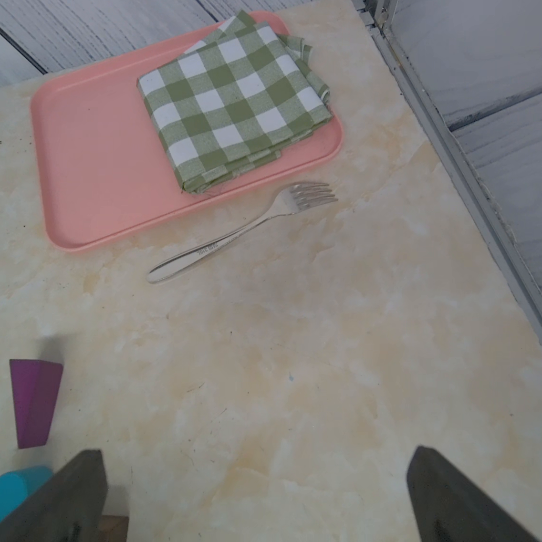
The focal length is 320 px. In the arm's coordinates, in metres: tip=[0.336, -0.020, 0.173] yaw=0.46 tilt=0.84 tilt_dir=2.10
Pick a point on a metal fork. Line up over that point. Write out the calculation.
Metal fork: at (243, 233)
Going straight down, the gripper lands at: (277, 428)
Offset right in the picture ~ -0.030 m
Offset up in the picture ~ 0.156 m
Picture right, in the arm's axes = (cos(yaw), sin(yaw)) = (cos(0.46), sin(0.46)) = (0.896, 0.444)
Picture up, in the arm's axes = (-sin(yaw), cos(yaw)) = (-0.444, 0.896)
Move = offset right * picture right + offset up * picture up = -0.030 * (0.896, 0.444) + 0.156 * (-0.444, 0.896) = (-0.096, 0.126) m
New position = tip + move = (0.336, -0.020) + (-0.096, 0.126) = (0.240, 0.106) m
Distance to move = sqrt((-0.096)**2 + 0.126**2) = 0.158 m
Already lined up (within 0.02 m)? 0.158 >= 0.02, so no
